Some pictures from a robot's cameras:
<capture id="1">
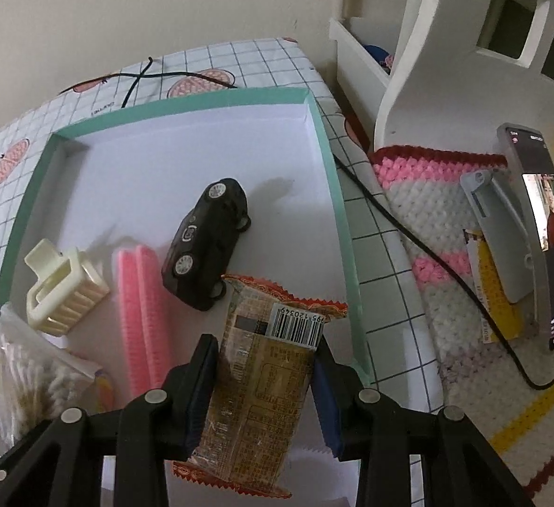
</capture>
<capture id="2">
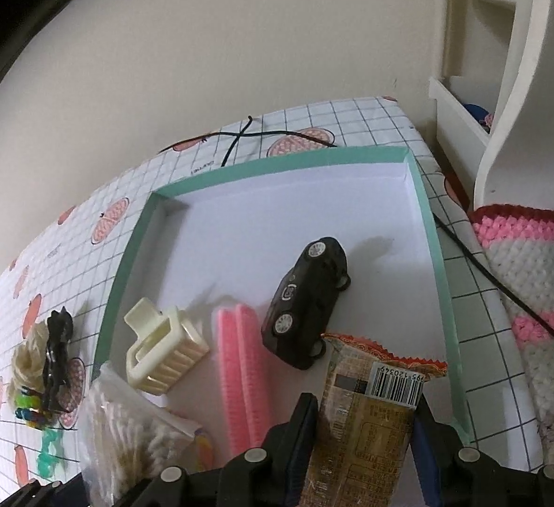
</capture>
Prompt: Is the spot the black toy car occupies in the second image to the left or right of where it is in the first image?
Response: right

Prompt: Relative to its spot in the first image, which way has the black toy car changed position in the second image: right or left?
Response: right

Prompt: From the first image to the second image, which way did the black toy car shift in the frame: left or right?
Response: right

